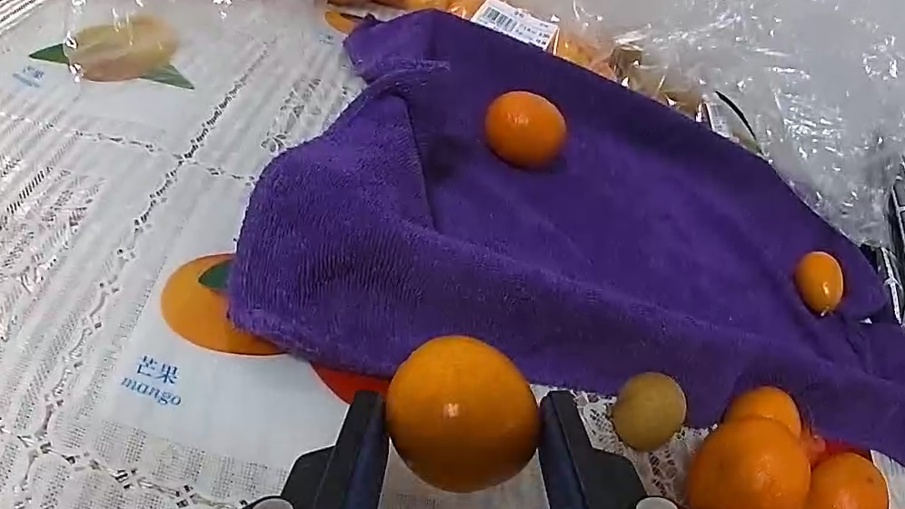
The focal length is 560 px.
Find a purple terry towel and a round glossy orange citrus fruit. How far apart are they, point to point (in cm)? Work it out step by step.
Purple terry towel: pixel (654, 250), depth ≈ 26.6 cm
Round glossy orange citrus fruit: pixel (462, 426), depth ≈ 10.7 cm
Offset across the image ≈ 10.3 cm
Depth offset = 26.6 − 10.7 = 15.9 cm
Distance = √(offset across the image² + depth offset²) = √(10.3² + 15.9²) = 18.9 cm
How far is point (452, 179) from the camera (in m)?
0.24
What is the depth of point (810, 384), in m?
0.19
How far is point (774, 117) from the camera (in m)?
0.38
